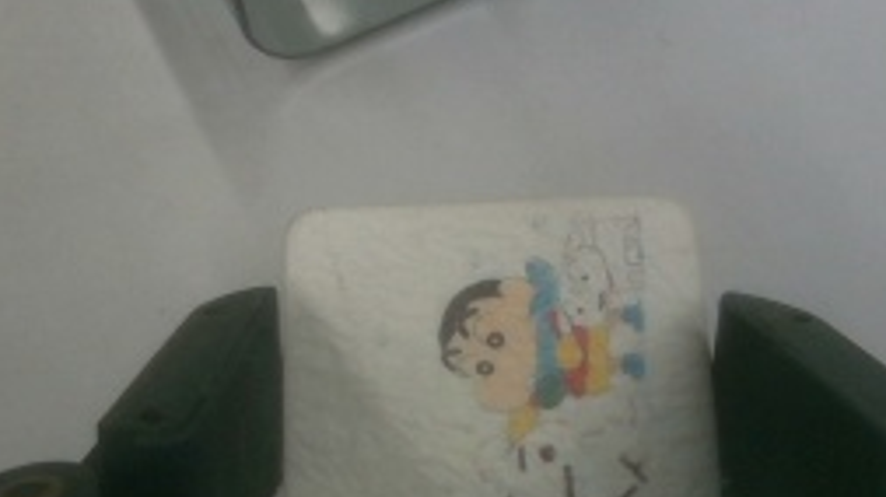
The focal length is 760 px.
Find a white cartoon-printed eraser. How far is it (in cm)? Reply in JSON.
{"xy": [502, 477], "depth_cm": 8.7}
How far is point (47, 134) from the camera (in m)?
0.151
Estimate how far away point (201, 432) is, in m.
0.067
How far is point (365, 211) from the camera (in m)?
0.094
